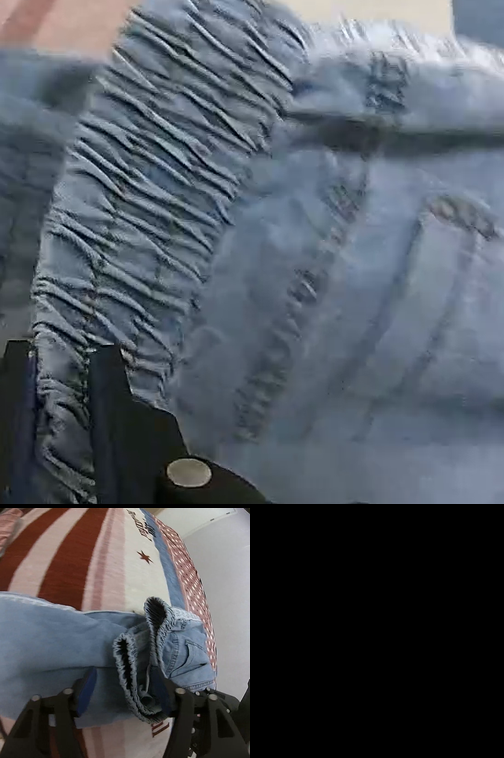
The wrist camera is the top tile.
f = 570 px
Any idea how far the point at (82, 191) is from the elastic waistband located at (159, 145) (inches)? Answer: roughly 0.9 inches
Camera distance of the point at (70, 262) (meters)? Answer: roughly 0.127 meters
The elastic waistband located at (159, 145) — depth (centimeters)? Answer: roughly 13.6 centimeters
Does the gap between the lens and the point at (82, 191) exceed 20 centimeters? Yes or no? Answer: no
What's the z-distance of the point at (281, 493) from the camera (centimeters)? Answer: roughly 14.5 centimeters
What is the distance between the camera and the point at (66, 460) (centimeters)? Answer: roughly 11.4 centimeters
